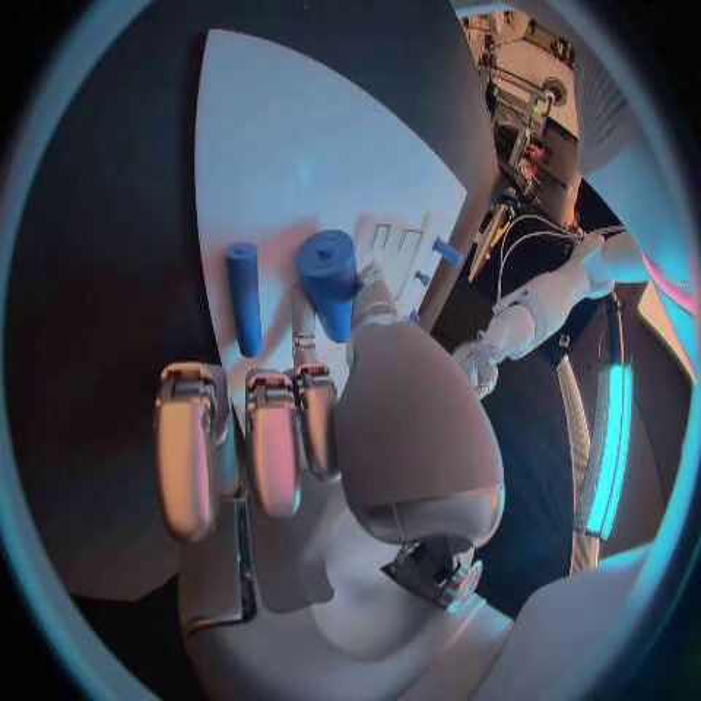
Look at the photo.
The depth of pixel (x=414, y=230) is 161 millimetres.
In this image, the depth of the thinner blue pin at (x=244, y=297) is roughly 81 millimetres.
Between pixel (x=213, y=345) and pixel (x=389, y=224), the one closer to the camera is pixel (x=213, y=345).
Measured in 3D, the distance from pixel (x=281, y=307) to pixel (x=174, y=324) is 66 millimetres.
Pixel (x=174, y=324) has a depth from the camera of 77 millimetres.
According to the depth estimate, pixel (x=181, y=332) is 82 millimetres from the camera.
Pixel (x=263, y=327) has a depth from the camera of 122 millimetres.
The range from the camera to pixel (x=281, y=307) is 124 millimetres.
